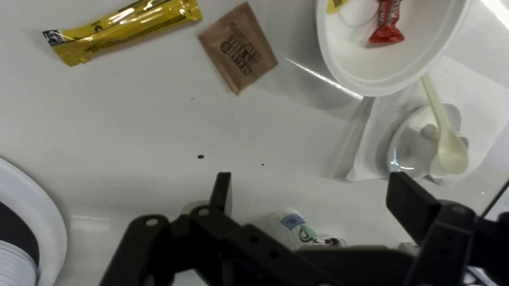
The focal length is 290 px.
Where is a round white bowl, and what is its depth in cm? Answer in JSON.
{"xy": [350, 80], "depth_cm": 25.3}
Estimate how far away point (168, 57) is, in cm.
24.2
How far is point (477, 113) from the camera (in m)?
0.416
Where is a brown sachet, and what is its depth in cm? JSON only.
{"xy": [238, 49], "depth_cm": 25.5}
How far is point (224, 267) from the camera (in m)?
0.097
